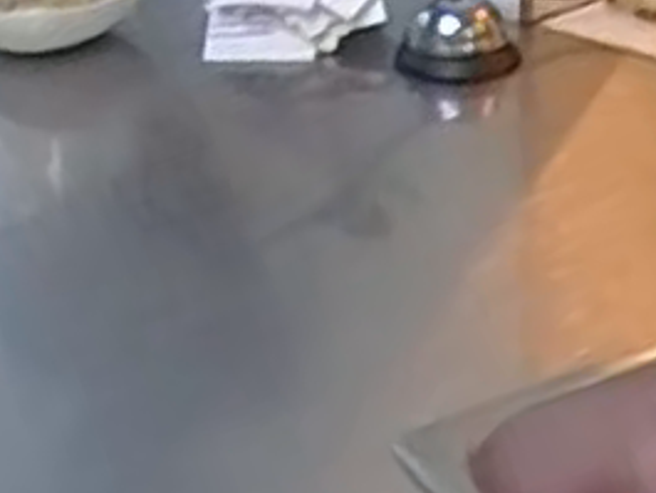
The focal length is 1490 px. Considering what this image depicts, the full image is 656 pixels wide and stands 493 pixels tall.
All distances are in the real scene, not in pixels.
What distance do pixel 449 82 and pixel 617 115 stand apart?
131 mm

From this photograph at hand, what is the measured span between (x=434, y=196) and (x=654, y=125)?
1.141ft

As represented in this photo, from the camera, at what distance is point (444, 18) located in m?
1.01

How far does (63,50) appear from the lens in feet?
3.59

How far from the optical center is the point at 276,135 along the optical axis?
1.20 m

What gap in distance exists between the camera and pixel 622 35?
43.20 inches

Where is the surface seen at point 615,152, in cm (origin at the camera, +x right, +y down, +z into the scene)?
(16.6, -5.6, 88.9)

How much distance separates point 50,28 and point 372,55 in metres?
0.23

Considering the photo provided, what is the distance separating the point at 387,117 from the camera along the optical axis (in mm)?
1154

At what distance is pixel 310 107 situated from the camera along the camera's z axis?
1134 millimetres

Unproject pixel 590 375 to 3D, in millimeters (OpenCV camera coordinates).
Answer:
(95, 46, 561)

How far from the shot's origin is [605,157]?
88.3 centimetres

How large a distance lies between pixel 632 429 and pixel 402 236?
0.73m

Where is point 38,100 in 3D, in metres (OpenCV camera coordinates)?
(-0.223, -0.113, 1.129)

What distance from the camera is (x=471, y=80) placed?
1.02 m

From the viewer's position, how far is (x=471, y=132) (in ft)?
3.87
